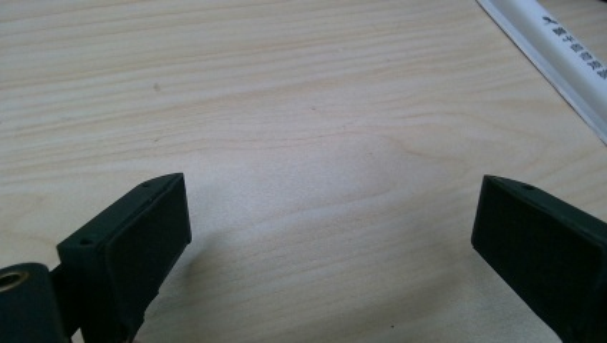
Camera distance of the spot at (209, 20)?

Approximately 161 millimeters.

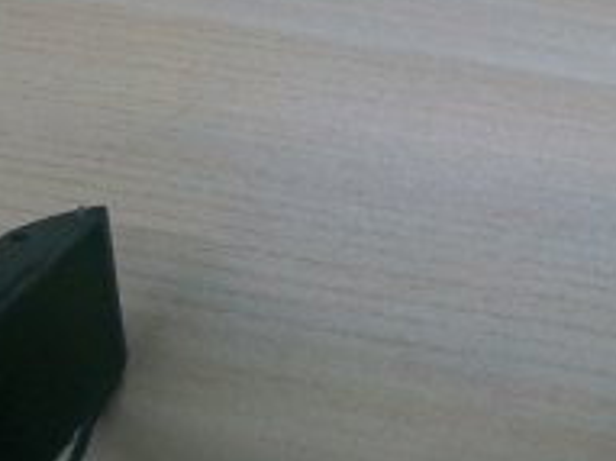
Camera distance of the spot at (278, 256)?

Approximately 136 millimeters.

